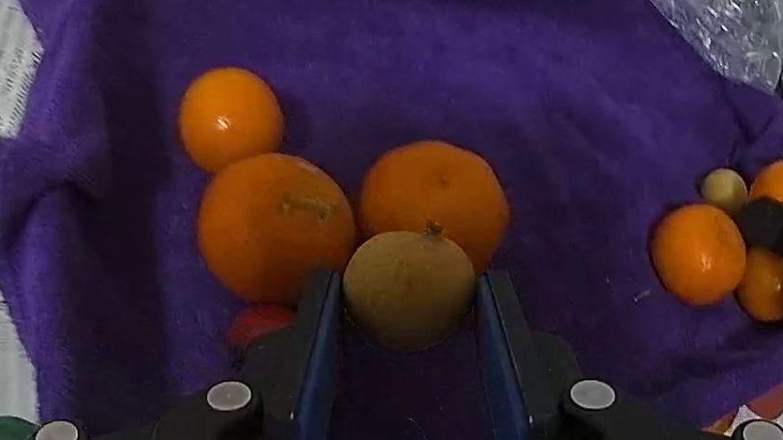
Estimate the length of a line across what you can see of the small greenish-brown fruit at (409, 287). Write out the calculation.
Actual size ≈ 2.5 cm
Endpoints: (409, 231), (409, 351)
Apparent size = 351 − 231 = 120 px
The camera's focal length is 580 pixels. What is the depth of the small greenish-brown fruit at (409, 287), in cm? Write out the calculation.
Distance from the camera = focal length × actual size / apparent size = 580 × 2.5 / 120 = 12.1 cm
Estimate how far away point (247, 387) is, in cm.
7.8
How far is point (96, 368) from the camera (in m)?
0.104
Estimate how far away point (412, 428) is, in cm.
14.2
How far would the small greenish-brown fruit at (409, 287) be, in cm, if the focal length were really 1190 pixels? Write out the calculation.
Distance from the camera = focal length × actual size / apparent size = 1190 × 2.5 / 120 = 24.8 cm
